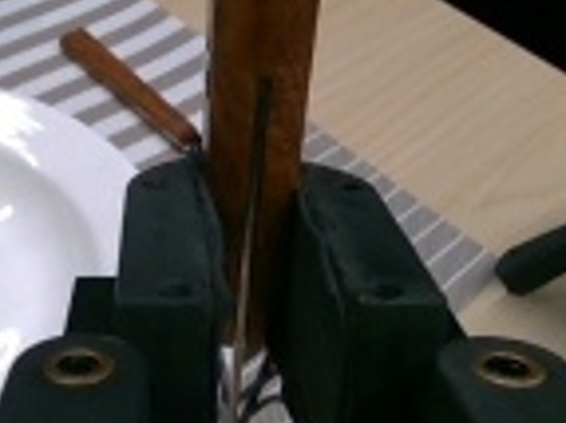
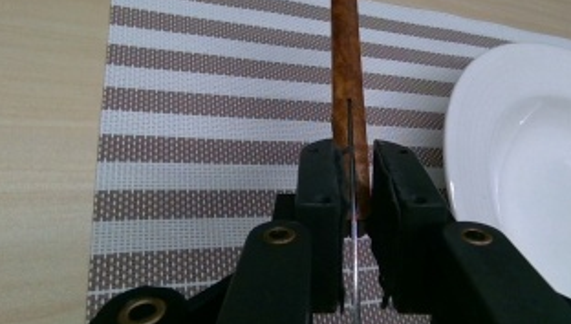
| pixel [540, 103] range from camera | 19.9 centimetres. |
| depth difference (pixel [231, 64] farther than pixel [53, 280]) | 5.8 centimetres. |
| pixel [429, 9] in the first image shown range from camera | 54.9 centimetres. |
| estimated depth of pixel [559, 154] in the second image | 20.6 centimetres. |
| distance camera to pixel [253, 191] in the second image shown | 16.0 centimetres. |
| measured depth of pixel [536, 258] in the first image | 38.0 centimetres. |
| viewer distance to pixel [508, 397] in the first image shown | 7.1 centimetres. |
